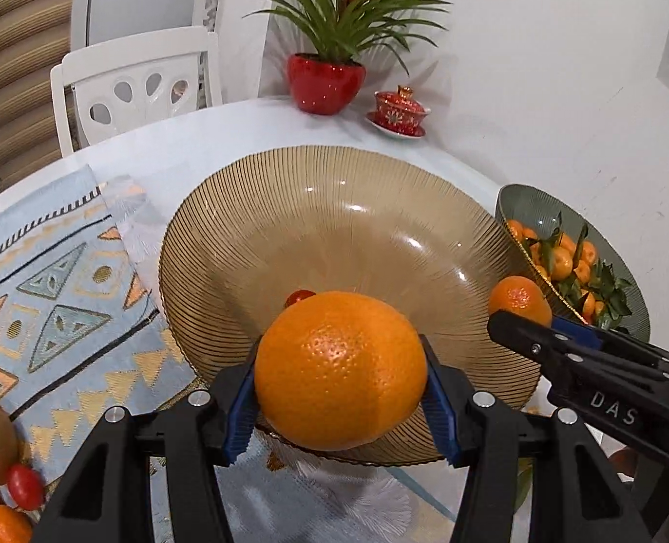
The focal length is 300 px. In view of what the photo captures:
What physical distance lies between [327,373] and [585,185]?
1.875ft

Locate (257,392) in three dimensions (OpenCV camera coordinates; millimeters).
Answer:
(-24, 38, 87)

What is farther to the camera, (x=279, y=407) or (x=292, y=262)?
(x=292, y=262)

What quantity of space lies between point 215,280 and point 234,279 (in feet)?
0.067

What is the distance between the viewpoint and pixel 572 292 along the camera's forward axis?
25.1 cm

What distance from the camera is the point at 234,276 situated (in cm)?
21.9

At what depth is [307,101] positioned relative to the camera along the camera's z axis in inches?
20.04

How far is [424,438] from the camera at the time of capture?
0.129 m

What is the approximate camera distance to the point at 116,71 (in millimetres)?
355

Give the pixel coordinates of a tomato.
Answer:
(26, 485)

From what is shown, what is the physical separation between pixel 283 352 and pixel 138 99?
0.619 metres

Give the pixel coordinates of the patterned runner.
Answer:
(38, 296)

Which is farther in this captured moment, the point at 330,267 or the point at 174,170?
the point at 174,170

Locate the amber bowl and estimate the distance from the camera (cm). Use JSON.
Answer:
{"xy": [340, 189], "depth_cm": 28.1}

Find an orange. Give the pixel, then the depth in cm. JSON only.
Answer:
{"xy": [341, 370], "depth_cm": 7.6}

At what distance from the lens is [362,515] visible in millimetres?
125

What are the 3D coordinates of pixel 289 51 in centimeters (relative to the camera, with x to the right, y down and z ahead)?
(-10.1, -47.7, 52.0)

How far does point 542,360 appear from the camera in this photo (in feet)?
0.359

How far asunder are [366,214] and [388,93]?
0.328m

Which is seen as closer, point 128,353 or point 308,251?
point 128,353

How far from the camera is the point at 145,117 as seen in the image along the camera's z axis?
1.488 feet
